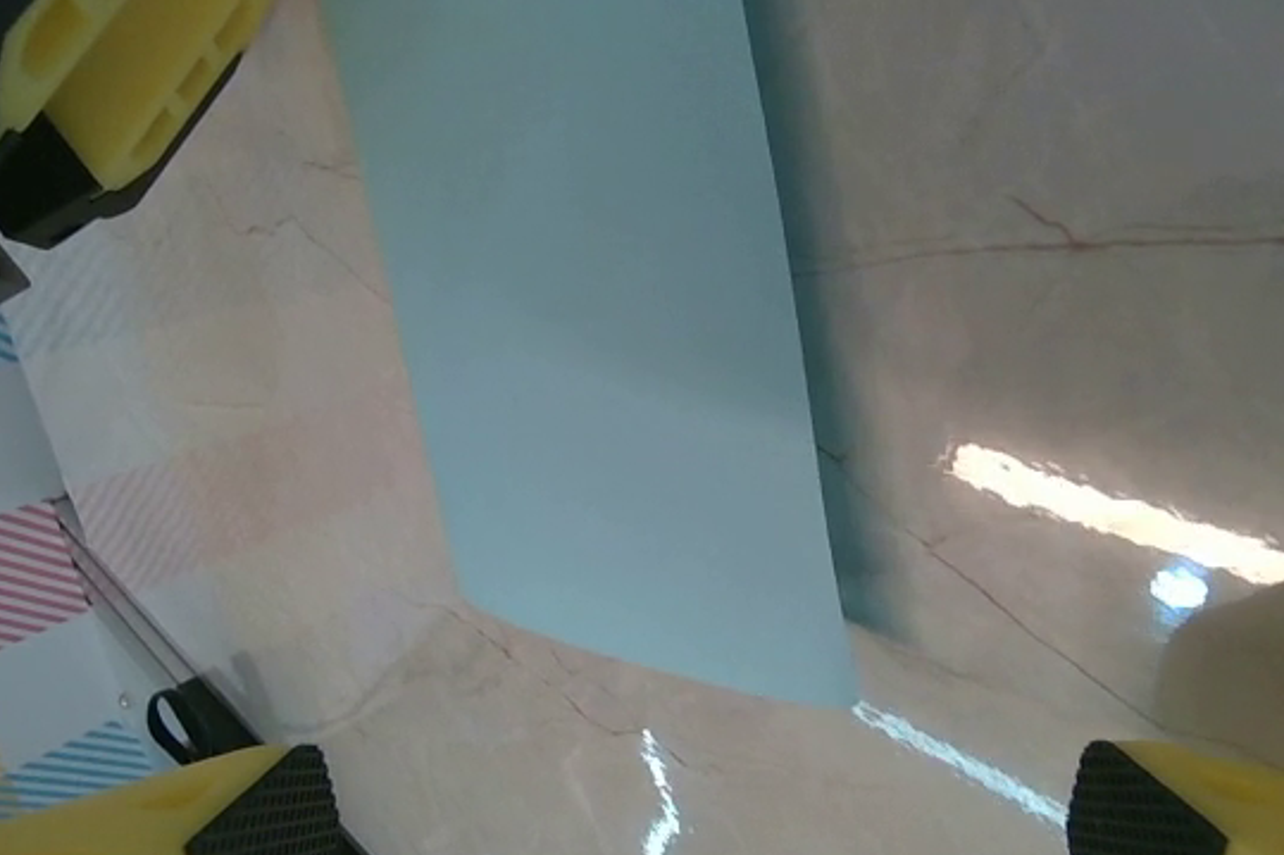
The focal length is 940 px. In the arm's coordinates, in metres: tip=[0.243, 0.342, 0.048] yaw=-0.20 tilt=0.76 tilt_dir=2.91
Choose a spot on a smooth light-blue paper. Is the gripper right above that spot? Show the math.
Smooth light-blue paper: at (537, 22)
Going straight down, the gripper lands at: (906, 623)
Error right in the picture ≈ -0.062 m
Error up in the picture ≈ 0.069 m
Picture right, in the arm's axes = (cos(yaw), sin(yaw)) = (cos(-0.20), sin(-0.20)) = (0.980, -0.199)
Picture up, in the arm's axes = (-sin(yaw), cos(yaw)) = (0.199, 0.980)
Move = error right · picture right + error up · picture up = -0.062 · (0.980, -0.199) + 0.069 · (0.199, 0.980) = (-0.047, 0.080) m
Goal = tip + move = (0.243, 0.342) + (-0.047, 0.080) = (0.196, 0.422) m
Distance to move = √((-0.047)² + 0.080²) = 0.093 m
Lined up (within 0.02 m)? 0.093 ≥ 0.02, so no
